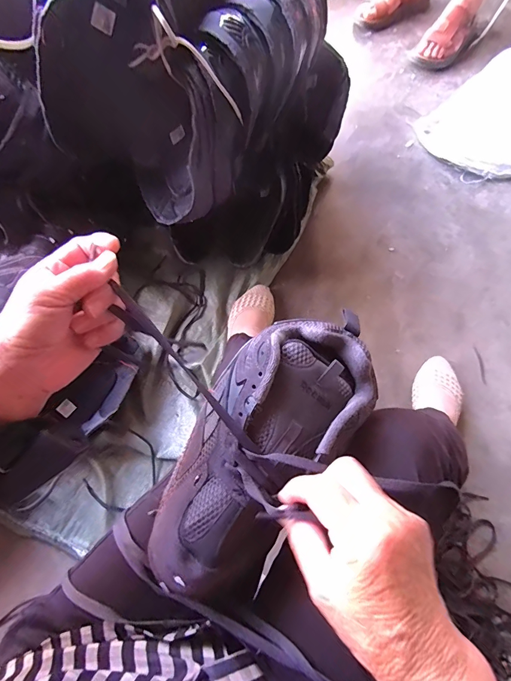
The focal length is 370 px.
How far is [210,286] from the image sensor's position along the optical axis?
842 millimetres

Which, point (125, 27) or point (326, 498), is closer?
point (326, 498)

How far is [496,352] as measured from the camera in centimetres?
76.9

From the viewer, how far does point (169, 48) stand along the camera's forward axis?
509 millimetres

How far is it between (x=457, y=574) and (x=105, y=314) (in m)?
0.70

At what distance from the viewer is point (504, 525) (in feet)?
2.13

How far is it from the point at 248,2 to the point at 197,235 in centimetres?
40.4

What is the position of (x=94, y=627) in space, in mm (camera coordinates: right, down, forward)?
(-126, 225, 289)

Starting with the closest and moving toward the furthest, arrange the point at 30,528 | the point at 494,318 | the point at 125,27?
the point at 125,27 < the point at 30,528 < the point at 494,318

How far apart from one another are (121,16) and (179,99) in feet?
0.38

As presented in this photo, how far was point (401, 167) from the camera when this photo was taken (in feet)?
3.15

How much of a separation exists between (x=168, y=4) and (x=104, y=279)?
1.436 feet

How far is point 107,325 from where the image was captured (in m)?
0.29

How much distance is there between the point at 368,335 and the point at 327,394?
1.756 feet

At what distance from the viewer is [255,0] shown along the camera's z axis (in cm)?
51.6

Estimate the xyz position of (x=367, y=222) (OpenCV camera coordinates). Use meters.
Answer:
(0.273, -0.287, 0.896)

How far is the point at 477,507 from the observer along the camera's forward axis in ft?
2.19

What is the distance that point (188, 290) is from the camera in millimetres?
831

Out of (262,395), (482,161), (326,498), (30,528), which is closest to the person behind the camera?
(326,498)

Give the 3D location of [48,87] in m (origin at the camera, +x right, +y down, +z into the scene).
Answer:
(-0.269, -0.330, 0.480)

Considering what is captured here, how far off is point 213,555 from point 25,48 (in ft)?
2.17
